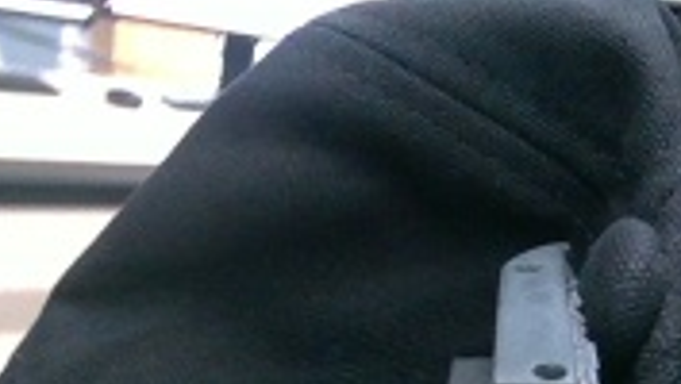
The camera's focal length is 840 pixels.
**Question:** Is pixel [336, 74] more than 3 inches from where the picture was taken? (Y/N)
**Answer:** Y

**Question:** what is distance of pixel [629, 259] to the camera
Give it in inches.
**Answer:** 4.2 inches

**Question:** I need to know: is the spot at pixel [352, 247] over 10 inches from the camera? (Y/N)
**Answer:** N

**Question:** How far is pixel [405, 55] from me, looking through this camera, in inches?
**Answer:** 5.6 inches

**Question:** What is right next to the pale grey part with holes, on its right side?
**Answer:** A dark, textured, rounded piece

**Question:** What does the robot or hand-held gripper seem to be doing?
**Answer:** It seems to be handling or reaching for a black fabric item, though the exact task isn't clear.

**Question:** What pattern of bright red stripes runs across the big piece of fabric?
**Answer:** There are no red stripes on the fabric; it is plain black with a visible seam.

